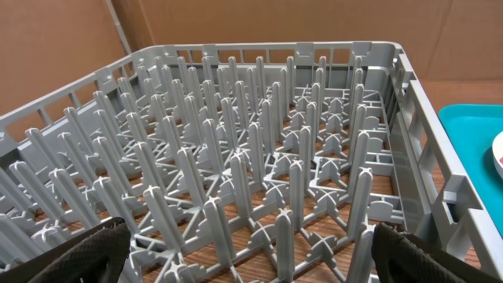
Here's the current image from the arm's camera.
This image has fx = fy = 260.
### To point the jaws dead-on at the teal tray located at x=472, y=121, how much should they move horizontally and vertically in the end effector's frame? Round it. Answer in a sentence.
Move the gripper 33 centimeters to the right and 7 centimeters down.

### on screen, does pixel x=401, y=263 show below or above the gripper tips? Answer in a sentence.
Pixel x=401, y=263 appears below the gripper tips in the picture.

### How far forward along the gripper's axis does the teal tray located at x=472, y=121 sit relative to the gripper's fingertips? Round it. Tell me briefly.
I'd say 28 centimeters.

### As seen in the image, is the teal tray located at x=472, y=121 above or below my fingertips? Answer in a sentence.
In the image, the teal tray located at x=472, y=121 is above the fingertips.

